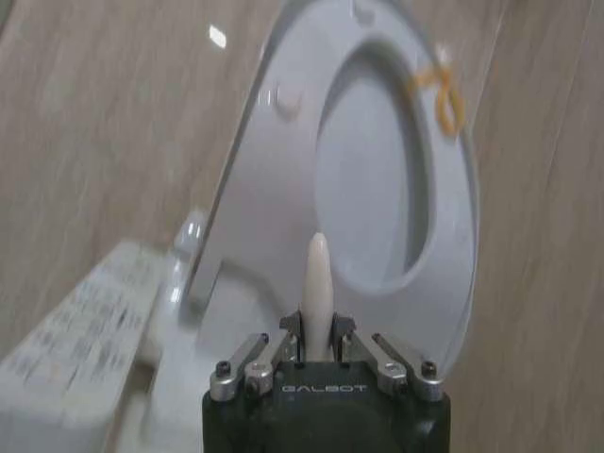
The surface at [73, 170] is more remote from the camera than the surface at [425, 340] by 11.1 cm.
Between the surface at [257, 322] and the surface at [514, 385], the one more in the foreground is the surface at [257, 322].
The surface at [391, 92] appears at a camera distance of 50.6 cm.
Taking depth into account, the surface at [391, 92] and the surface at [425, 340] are 30.0 cm apart.
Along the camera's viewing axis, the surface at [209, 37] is 63.6 cm out.
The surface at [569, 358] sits 54.8 cm from the camera.
